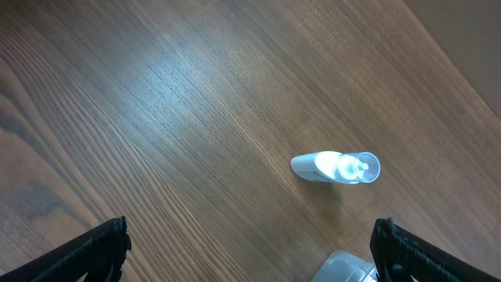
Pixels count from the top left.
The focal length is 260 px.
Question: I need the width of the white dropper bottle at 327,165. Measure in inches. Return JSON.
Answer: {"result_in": 1.3}

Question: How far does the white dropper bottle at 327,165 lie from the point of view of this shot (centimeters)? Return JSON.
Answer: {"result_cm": 28.2}

